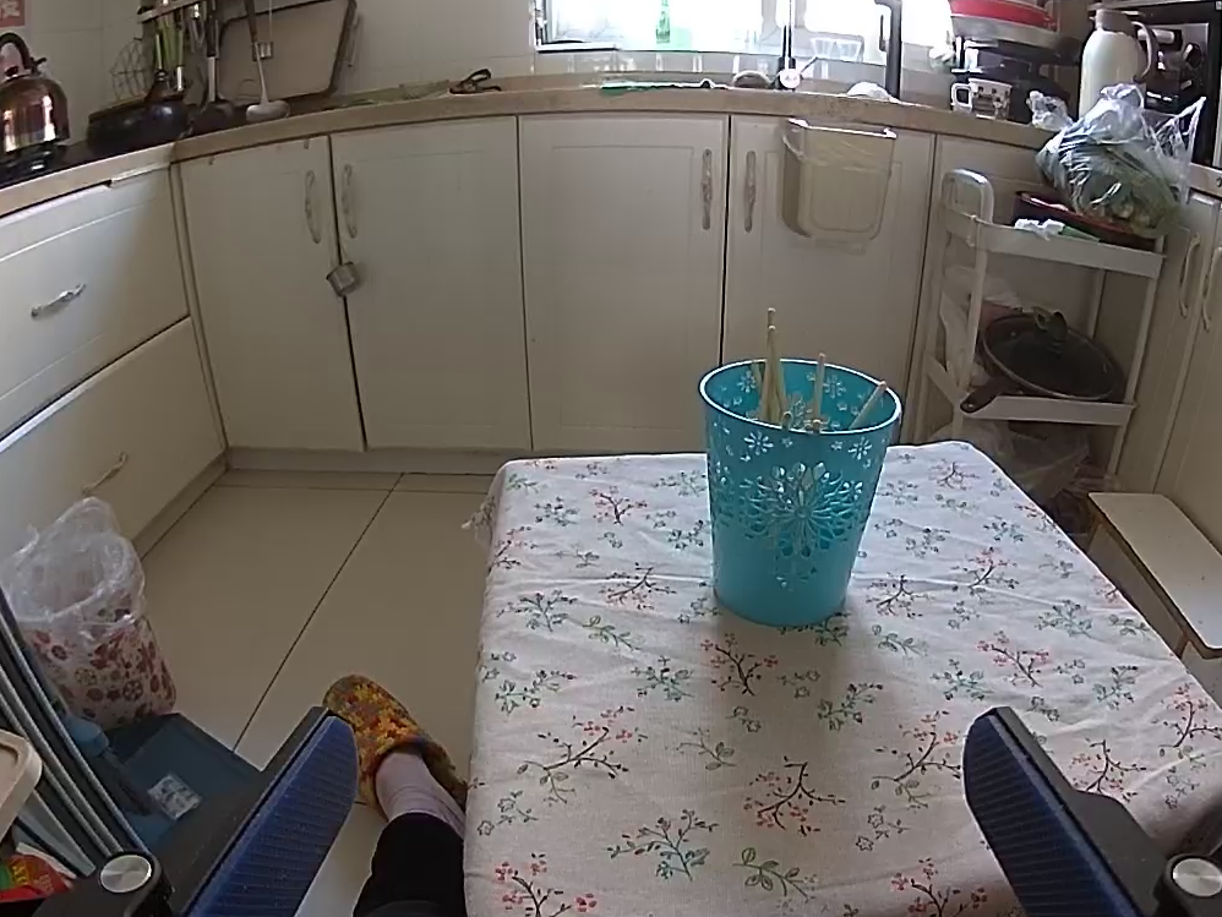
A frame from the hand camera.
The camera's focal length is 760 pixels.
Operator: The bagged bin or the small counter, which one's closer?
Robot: The small counter
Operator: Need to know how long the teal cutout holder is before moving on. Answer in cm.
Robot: Roughly 19.3 cm
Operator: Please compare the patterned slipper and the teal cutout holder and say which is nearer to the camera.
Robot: The teal cutout holder
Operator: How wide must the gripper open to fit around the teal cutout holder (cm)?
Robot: Roughly 11.0 cm
